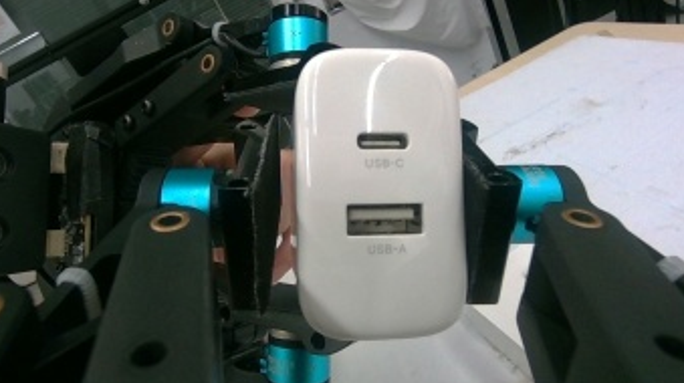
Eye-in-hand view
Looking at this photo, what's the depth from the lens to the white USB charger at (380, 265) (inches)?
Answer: 3.2
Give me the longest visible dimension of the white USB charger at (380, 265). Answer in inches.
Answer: 2.2
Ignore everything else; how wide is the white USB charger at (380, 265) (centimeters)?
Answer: 3.0
